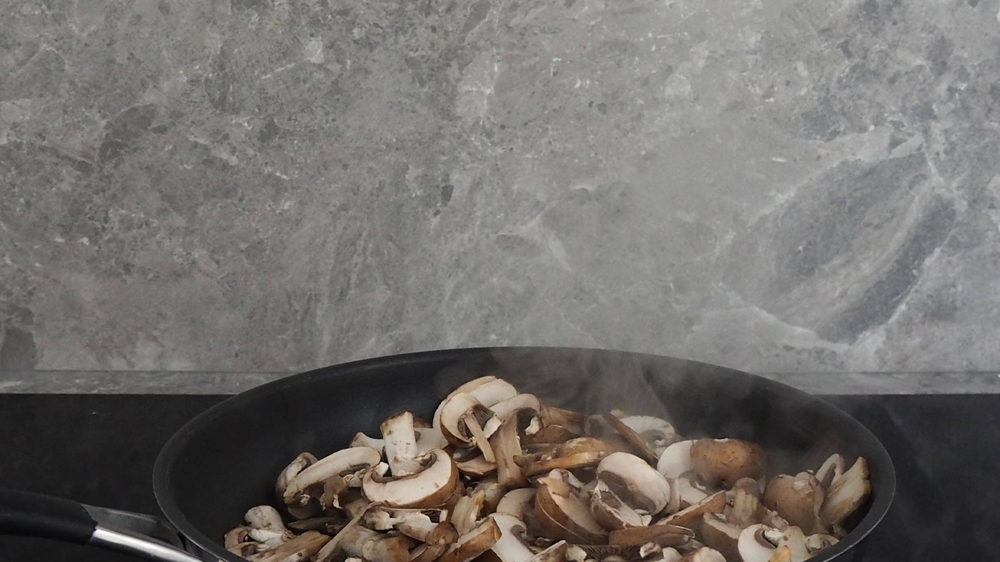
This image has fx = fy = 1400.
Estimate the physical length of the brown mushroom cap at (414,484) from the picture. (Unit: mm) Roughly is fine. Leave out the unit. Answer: 34
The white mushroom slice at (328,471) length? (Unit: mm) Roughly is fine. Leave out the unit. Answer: 39
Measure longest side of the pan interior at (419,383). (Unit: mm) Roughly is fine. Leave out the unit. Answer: 273
